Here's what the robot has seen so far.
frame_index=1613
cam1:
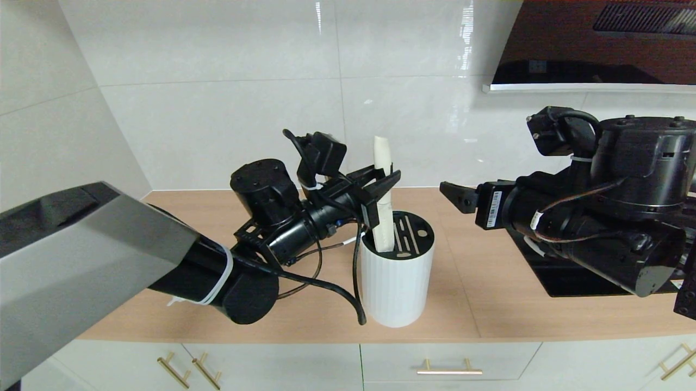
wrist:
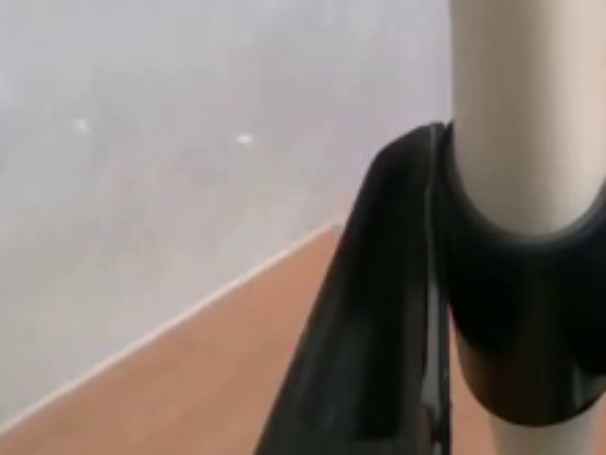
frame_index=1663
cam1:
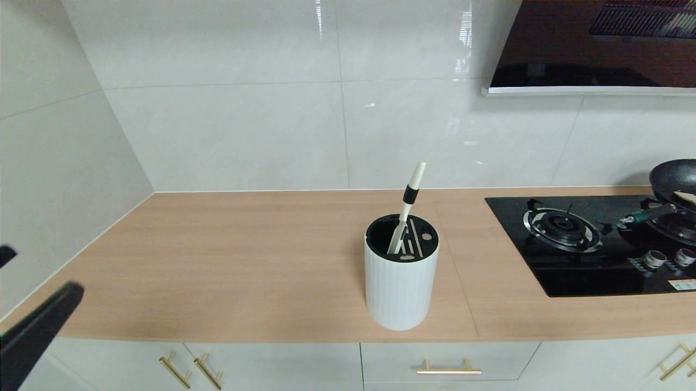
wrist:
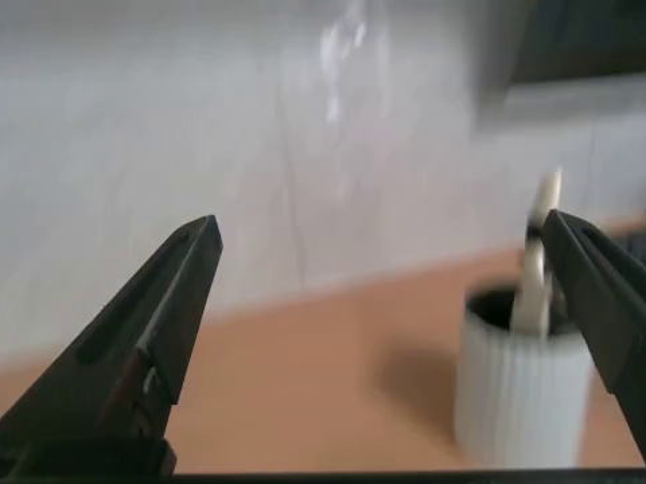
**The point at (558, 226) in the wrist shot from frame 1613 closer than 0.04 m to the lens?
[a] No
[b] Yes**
a

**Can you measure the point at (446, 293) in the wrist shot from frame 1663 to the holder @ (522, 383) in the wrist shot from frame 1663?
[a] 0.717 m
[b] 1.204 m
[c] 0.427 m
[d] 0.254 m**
c

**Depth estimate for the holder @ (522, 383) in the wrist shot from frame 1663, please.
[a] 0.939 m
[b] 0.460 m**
b

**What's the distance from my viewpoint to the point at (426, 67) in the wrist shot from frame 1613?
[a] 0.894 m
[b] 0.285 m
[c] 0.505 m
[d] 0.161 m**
a

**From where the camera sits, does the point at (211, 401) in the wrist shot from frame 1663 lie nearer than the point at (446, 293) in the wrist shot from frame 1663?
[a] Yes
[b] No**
a

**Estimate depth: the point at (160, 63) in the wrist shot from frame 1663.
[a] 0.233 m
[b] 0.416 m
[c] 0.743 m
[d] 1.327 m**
c

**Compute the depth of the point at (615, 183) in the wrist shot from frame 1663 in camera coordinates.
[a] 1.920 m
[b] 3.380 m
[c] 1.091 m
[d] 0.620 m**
c

